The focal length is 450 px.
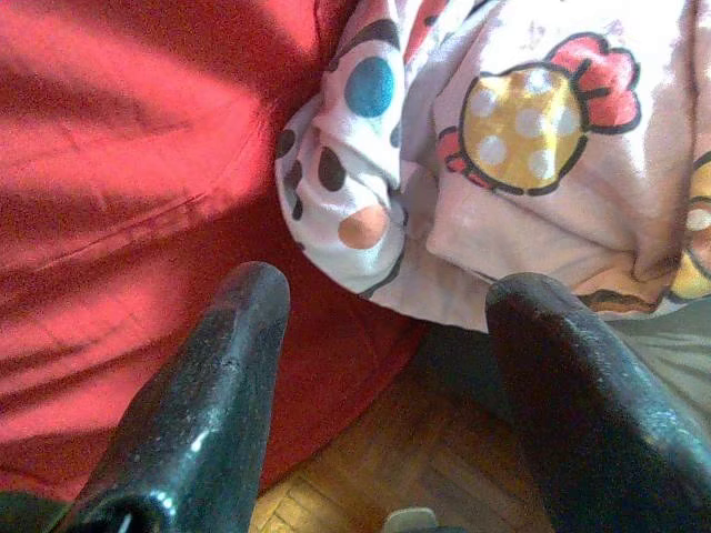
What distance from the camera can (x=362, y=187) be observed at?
0.23 metres

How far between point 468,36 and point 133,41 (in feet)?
0.59

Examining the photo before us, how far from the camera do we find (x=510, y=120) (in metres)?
0.22

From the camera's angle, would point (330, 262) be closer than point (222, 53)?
No

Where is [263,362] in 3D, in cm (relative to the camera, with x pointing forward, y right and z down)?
(7.6, -1.5, 1.6)

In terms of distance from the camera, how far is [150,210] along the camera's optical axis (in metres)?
0.18

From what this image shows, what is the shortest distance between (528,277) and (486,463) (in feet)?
1.80

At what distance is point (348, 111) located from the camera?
221 mm

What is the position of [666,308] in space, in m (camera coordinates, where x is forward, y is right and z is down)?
(0.200, 0.141, 0.019)

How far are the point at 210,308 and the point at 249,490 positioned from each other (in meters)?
0.03

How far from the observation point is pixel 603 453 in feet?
0.20

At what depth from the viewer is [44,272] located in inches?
6.42

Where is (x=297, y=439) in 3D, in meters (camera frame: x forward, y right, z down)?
(0.508, -0.065, 0.197)

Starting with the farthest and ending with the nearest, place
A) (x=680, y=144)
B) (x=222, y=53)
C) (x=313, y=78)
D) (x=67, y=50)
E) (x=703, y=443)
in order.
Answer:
1. (x=313, y=78)
2. (x=680, y=144)
3. (x=222, y=53)
4. (x=67, y=50)
5. (x=703, y=443)

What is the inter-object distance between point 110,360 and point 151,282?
5.1 cm

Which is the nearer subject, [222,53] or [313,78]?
[222,53]

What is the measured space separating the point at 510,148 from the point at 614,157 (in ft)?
0.16

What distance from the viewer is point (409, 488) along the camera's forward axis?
1.818ft

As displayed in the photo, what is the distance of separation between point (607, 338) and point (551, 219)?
171mm

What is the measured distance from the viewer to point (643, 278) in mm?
210

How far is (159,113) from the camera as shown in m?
0.16

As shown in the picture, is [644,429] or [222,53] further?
[222,53]

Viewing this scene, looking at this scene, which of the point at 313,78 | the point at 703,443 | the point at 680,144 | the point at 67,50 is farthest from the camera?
the point at 313,78
